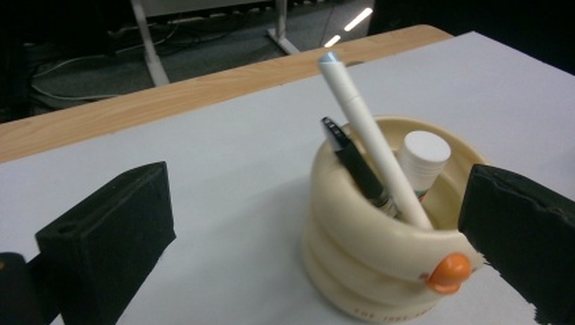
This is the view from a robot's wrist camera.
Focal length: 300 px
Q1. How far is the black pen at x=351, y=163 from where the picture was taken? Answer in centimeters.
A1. 14.4 centimeters.

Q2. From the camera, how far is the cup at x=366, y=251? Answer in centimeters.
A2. 13.5 centimeters.

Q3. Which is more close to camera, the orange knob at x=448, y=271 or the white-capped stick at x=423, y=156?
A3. The orange knob.

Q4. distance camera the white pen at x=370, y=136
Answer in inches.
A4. 6.1 inches.

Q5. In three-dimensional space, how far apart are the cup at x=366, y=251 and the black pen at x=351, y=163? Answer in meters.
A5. 0.042 meters.

